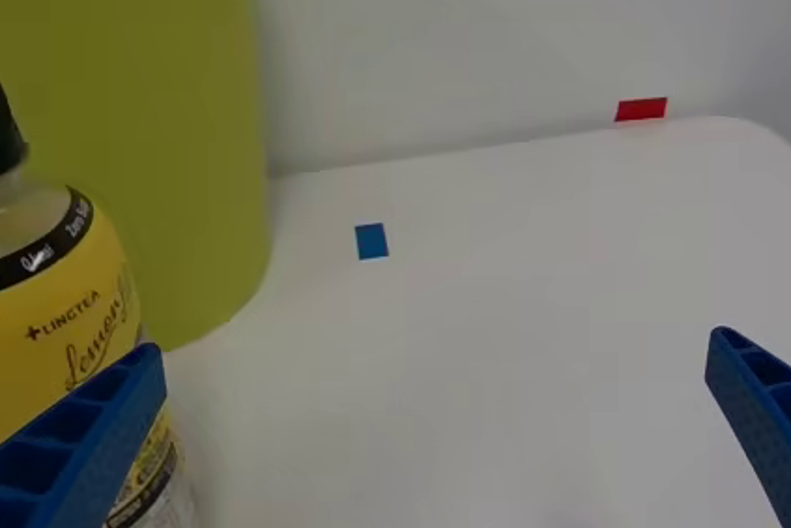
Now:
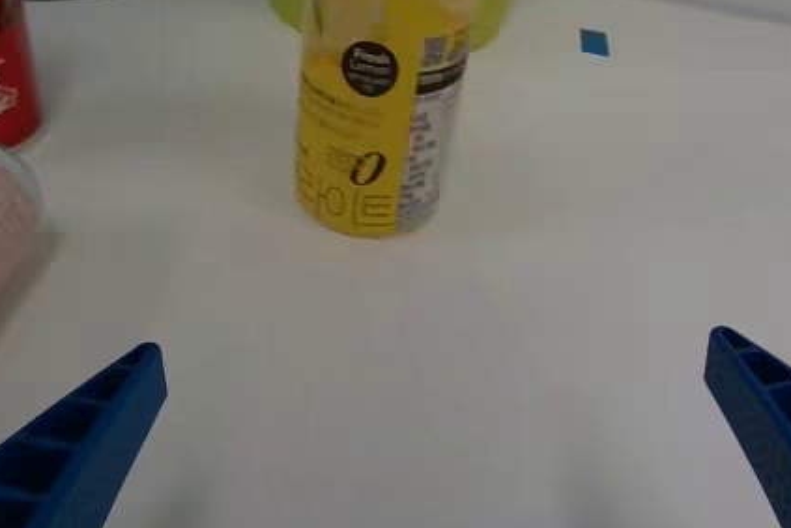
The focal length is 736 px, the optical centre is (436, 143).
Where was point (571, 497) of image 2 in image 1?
out of view
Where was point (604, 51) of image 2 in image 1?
[383, 248]
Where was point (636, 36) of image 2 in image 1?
[412, 213]
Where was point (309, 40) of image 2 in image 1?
out of view
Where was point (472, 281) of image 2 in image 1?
out of view
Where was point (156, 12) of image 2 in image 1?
out of view
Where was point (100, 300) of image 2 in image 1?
out of view
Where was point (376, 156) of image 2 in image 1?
out of view
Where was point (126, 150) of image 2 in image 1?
out of view
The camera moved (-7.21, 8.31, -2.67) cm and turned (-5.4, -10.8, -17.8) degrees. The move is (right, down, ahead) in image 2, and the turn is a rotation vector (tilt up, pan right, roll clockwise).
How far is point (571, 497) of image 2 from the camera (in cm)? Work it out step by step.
Same point in image 1: out of view, so can't triangulate
Depth ≈ 22.2 cm
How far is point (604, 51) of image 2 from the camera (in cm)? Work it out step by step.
Same point in image 1: (383, 248)
Lens distortion: small
With the camera's turn undone = (383, 248) rotated by (5.4, 10.8, 17.8) degrees = (501, 179)
Shift in y = 179 − 51 = 128 px
Pixels from centre = 179 − 143 = 36 px
Depth = (focal length × move down − pixels from centre × move ahead) / shift = (736 × 8.31 − 36 × (-2.67)) / 128 = (6116.16 − (-96.12)) / 128 = 6212.28 / 128 = 48.5 cm
